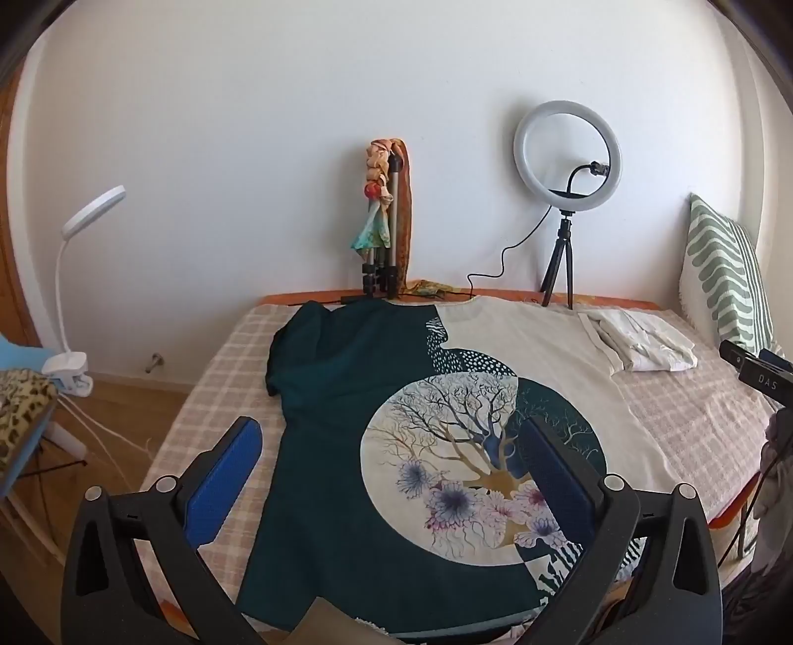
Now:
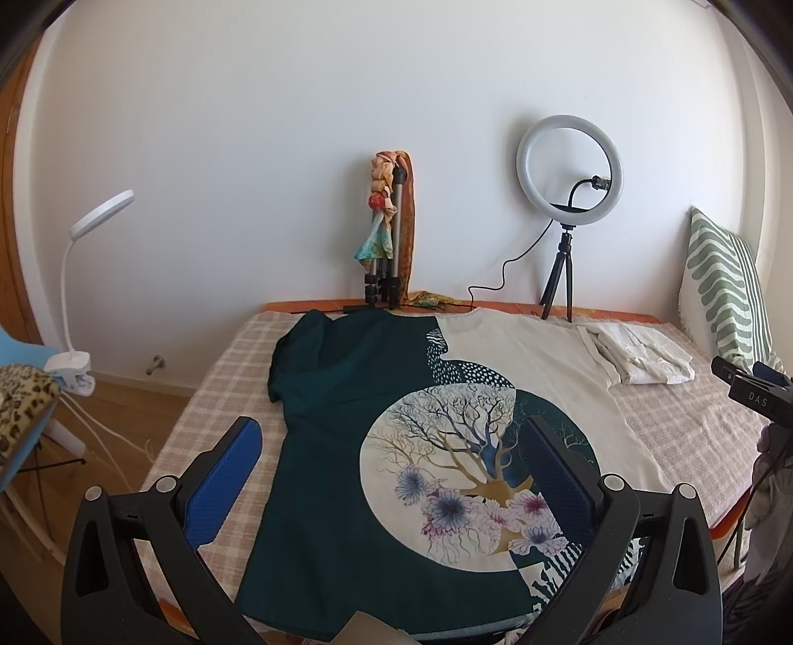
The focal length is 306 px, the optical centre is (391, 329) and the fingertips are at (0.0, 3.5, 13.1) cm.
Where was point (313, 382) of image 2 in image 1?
[312, 375]
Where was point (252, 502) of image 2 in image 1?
[251, 499]
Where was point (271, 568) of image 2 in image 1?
[272, 567]
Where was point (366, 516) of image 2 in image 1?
[367, 510]
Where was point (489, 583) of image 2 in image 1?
[495, 577]
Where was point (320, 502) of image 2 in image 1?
[321, 498]
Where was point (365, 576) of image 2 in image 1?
[367, 573]
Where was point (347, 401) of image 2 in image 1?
[346, 393]
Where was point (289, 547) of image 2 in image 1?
[289, 545]
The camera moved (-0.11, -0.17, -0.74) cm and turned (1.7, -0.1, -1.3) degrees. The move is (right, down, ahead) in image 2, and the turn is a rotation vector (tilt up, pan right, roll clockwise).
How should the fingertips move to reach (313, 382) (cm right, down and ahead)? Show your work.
Match in image 1: (312, 375)
Lens distortion: small
With the camera's turn undone = (312, 375) rotated by (-1.7, 0.1, 1.3) degrees = (311, 382)
Shift in x = 311 - 313 = -2 px, too small to triangulate
Depth ~ 37.1 cm
Right of the camera ~ -9.7 cm
Down from the camera ~ 6.6 cm
From the fingertips = (right, down, depth) - fingertips = (-9.7, 6.6, 37.1) - (0.0, 3.5, 13.1) = (-9.7, 3.1, 24.0) cm
Between the fingers? no
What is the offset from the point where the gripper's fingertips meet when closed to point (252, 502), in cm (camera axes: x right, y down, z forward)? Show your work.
Match in image 1: (251, 499)
Lens distortion: too large to triangulate
Depth ~ 23.2 cm
Right of the camera ~ -13.0 cm
Down from the camera ~ 16.2 cm
From the fingertips = (right, down, depth) - fingertips = (-13.0, 16.2, 23.2) - (0.0, 3.5, 13.1) = (-13.0, 12.7, 10.1) cm
Between the fingers? no
